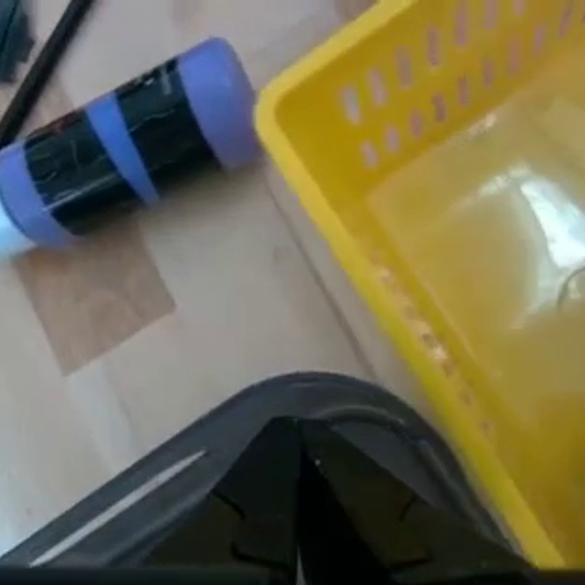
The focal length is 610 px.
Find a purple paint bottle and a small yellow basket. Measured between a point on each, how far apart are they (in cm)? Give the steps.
Purple paint bottle: at (167, 129), depth: about 16.3 cm
Small yellow basket: at (557, 157), depth: about 16.1 cm
Difference across the image: about 10.5 cm
Depth difference = 16.3 - 16.1 = 0.2 cm
Straight-line distance = sqrt(difference across the image^2 + depth difference^2) = sqrt(10.5^2 + 0.2^2) = 10.5 cm
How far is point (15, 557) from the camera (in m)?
0.197
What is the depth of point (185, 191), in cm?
19.3
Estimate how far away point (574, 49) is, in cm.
16.0
